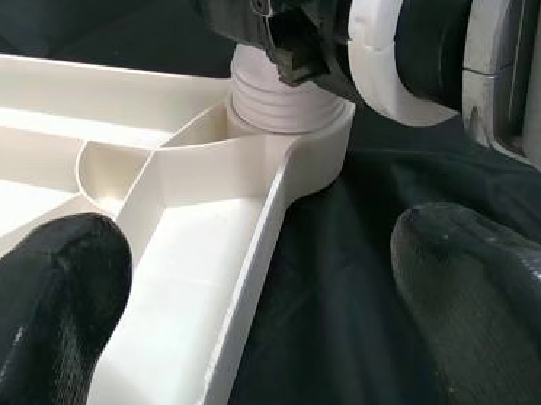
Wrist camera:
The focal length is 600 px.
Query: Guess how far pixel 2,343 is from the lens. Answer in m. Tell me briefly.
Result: The camera is 0.059 meters from pixel 2,343.
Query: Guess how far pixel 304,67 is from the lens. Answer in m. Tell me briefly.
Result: The camera is 0.186 meters from pixel 304,67.
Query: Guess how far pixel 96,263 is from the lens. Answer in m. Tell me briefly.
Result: The camera is 0.086 meters from pixel 96,263.
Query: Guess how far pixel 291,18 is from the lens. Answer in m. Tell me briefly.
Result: The camera is 0.177 meters from pixel 291,18.
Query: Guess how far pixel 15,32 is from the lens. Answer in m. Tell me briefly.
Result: The camera is 0.344 meters from pixel 15,32.
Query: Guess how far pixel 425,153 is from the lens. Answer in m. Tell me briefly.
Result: The camera is 0.289 meters from pixel 425,153.
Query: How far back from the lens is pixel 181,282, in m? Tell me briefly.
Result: About 0.220 meters.
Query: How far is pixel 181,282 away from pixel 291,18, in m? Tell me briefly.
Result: Approximately 0.102 meters.
